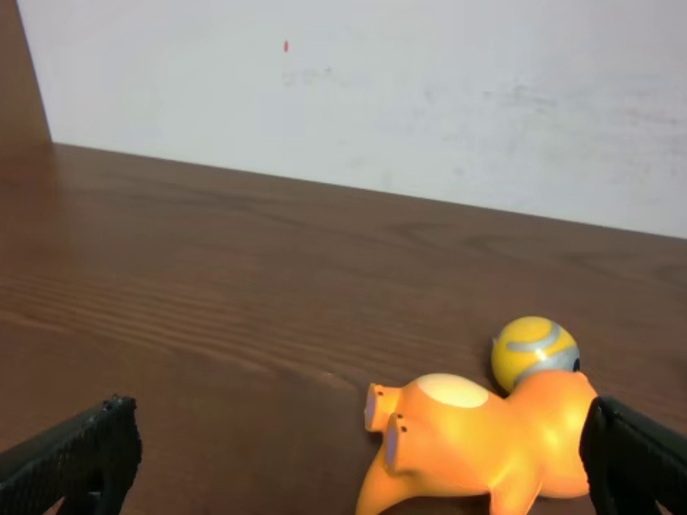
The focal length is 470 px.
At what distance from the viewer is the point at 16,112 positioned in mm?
600

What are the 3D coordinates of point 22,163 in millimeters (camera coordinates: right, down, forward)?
(-413, -121, 602)

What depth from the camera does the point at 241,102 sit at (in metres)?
0.583

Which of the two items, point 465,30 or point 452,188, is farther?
point 452,188

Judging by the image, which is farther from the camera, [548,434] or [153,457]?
[153,457]

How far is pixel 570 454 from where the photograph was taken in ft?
0.769

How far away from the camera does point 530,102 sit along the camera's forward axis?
521 millimetres

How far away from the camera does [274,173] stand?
2.054ft

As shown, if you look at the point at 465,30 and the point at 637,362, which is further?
the point at 465,30

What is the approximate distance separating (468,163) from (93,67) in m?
0.489

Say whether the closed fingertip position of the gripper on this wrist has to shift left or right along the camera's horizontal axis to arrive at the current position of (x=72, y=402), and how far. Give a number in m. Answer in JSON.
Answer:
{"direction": "left", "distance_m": 0.174}

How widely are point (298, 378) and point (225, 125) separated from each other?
0.393 meters

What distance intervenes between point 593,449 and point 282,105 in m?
0.552

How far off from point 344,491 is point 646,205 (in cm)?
51.4

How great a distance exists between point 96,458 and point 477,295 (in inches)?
15.28

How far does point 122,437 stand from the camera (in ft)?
0.305

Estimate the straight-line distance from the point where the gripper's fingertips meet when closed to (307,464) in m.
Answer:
0.200

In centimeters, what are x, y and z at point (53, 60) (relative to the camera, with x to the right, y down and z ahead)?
(-37.2, -25.3, 60.0)

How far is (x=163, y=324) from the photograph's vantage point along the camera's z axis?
367 millimetres

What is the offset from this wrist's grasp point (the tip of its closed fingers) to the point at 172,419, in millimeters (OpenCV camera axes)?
(-108, 68, 197)

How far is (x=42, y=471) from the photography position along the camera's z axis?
0.072m

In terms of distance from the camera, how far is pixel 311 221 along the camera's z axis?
533mm

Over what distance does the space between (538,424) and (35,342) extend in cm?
34.1

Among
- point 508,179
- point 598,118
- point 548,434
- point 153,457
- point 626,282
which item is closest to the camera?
point 548,434

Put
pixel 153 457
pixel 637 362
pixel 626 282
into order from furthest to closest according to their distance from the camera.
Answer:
1. pixel 626 282
2. pixel 637 362
3. pixel 153 457

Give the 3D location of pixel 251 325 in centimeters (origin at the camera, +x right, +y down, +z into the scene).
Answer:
(-7.4, 5.4, 37.3)

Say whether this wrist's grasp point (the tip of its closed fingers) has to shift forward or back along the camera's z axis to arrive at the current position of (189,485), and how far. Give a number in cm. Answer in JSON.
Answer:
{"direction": "forward", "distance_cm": 16.2}
